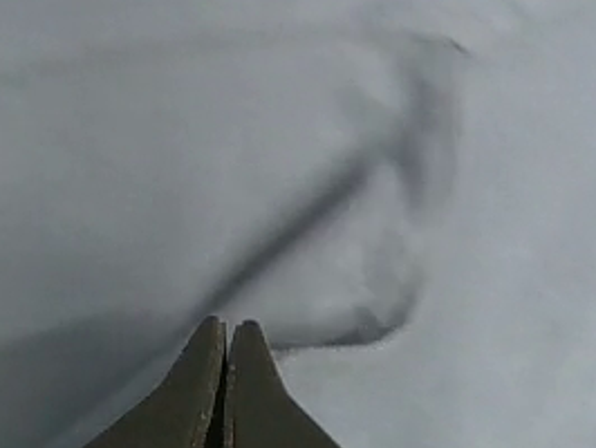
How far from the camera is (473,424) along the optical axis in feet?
0.699

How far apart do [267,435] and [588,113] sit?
153mm

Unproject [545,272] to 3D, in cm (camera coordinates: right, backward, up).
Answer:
(6.1, -21.8, -1.2)

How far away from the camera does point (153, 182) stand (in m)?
0.170

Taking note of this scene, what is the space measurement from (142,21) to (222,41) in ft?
0.055

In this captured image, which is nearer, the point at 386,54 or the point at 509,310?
the point at 386,54

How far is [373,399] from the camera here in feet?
0.654

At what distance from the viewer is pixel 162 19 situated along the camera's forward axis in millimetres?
168

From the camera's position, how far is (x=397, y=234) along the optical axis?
0.647 feet

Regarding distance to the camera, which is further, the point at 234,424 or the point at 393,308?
the point at 393,308

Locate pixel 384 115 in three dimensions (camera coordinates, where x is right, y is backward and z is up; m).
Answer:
(0.019, -0.192, 0.024)

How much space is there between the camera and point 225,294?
0.587 ft

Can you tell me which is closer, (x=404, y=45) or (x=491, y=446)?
(x=404, y=45)

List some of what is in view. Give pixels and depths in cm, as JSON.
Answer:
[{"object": "cloth", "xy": [395, 198], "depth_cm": 19.6}]

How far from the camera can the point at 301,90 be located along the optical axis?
18.2cm

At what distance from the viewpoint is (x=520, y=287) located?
0.704 ft

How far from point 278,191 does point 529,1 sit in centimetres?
7.7
